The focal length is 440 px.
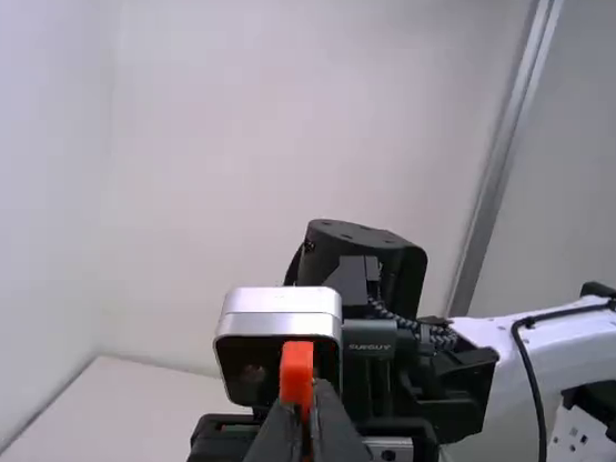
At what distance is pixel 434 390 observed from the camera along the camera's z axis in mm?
257

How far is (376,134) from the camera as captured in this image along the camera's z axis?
88.2 cm

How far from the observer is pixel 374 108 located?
871 mm

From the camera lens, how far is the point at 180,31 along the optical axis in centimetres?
85.2

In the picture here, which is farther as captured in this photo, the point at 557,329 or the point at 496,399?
the point at 557,329

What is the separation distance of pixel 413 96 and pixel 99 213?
2.294 ft

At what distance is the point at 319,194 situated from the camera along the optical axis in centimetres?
91.3

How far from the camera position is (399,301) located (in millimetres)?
255

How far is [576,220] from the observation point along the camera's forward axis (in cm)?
88.7

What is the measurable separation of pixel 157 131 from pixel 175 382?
0.549 meters

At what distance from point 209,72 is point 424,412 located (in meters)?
0.792

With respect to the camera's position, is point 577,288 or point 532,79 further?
point 577,288

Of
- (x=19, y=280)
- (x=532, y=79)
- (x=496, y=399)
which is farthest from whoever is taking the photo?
(x=532, y=79)

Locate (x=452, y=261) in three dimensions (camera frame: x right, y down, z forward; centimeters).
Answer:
(30.9, 6.6, 93.0)

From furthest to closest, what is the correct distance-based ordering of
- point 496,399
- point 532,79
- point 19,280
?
point 532,79, point 19,280, point 496,399

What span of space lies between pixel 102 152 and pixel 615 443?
949 mm

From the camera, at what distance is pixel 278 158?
900mm

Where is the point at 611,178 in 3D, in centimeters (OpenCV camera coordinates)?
(60.3, -10.5, 86.3)

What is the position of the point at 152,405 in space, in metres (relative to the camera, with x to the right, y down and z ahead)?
(-0.318, 0.358, 0.866)

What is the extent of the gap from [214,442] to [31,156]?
68.0 cm

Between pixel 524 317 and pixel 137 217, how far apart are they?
0.804 metres

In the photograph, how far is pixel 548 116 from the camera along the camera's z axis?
2.774ft

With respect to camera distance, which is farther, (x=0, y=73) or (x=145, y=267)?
(x=145, y=267)
